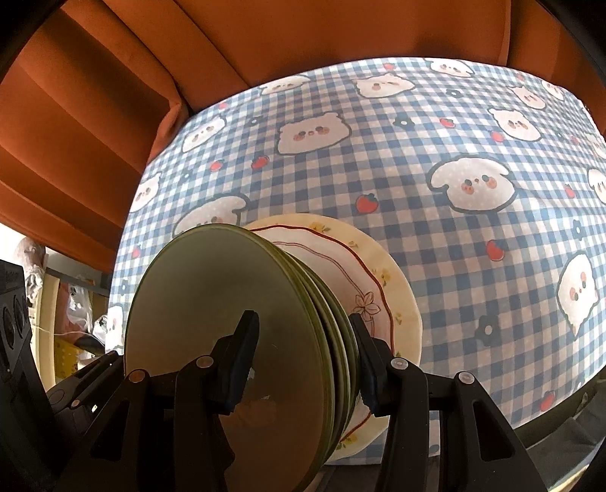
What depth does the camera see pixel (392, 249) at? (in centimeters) Approx. 20.2 centimeters.
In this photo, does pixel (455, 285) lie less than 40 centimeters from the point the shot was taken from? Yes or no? Yes.
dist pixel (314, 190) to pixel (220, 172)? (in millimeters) Approx. 154 millimeters.
